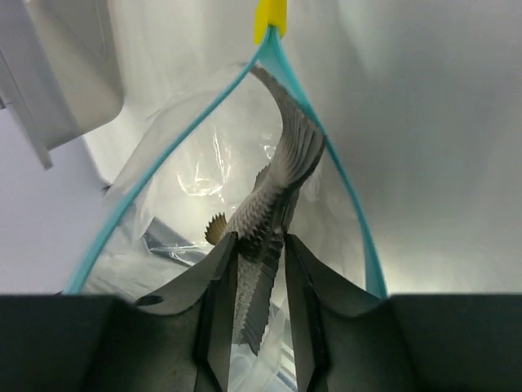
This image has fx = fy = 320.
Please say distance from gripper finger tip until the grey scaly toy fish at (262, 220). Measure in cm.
1.2 cm
